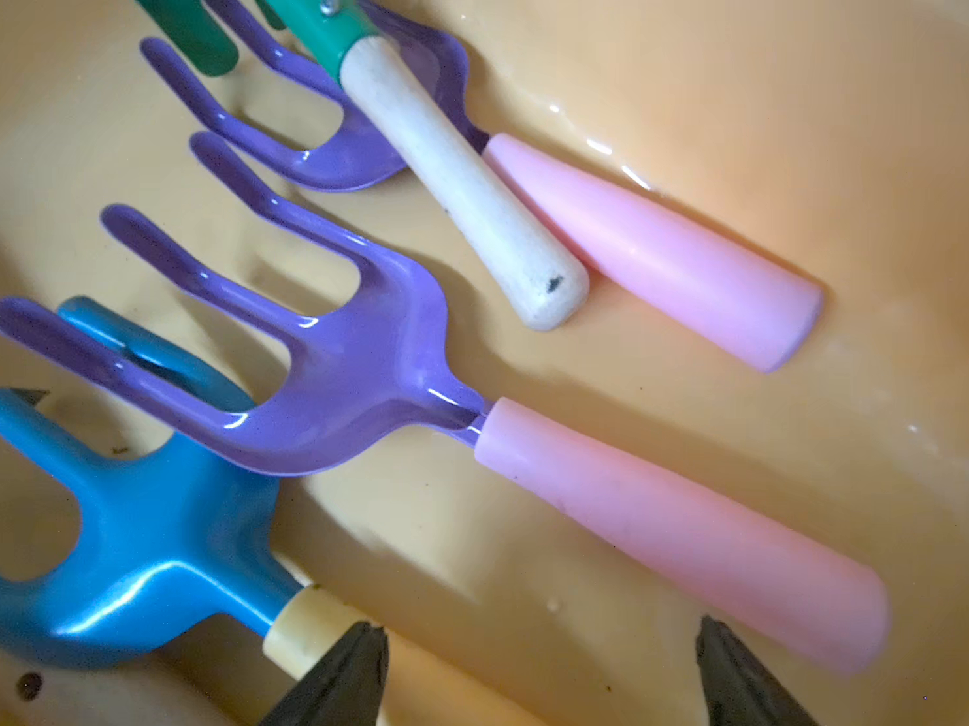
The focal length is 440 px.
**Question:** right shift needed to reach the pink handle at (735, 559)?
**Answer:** yes

